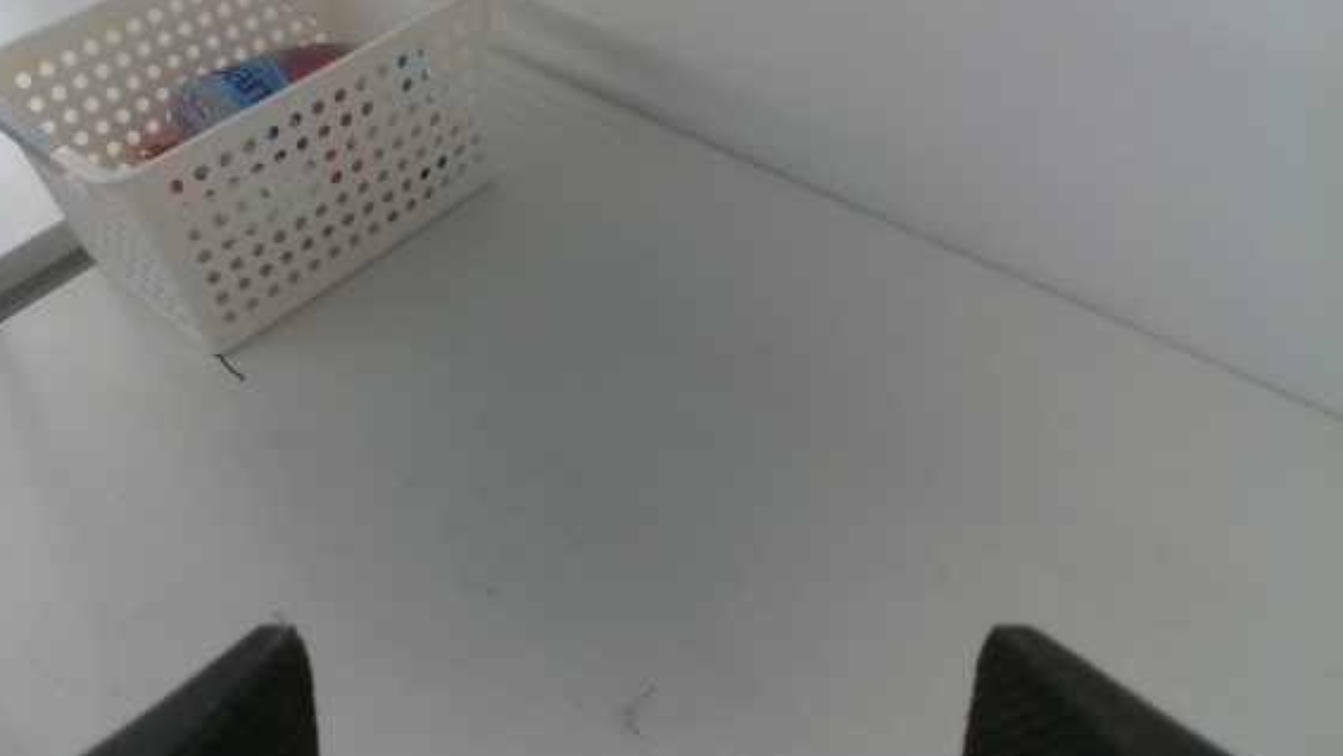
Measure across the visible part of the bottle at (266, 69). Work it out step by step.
Real span ≈ 10.5 cm
Opposite edges: (171, 117), (320, 43)
Span in pixels = √((320 − 171)² + (117 − 43)²) = 166 px
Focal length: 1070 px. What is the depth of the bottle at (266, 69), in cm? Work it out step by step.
Depth = focal length × real span / span in pixels = 1070 × 10.5 / 166 = 67.7 cm
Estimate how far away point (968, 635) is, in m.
0.498
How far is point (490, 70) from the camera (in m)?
0.814
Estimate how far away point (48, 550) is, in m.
0.560
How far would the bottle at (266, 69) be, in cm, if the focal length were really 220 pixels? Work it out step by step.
Depth = focal length × real span / span in pixels = 220 × 10.5 / 166 = 13.9 cm
